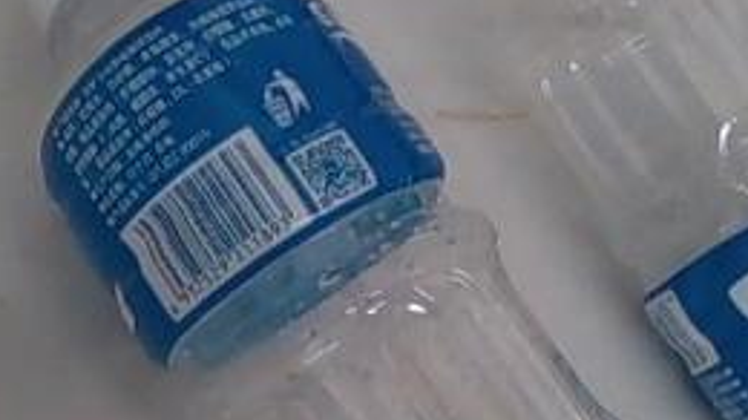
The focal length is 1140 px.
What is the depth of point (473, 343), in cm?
18.0
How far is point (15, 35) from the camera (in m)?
0.249
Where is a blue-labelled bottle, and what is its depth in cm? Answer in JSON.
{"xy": [389, 415], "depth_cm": 17.9}
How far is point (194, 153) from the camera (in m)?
0.184
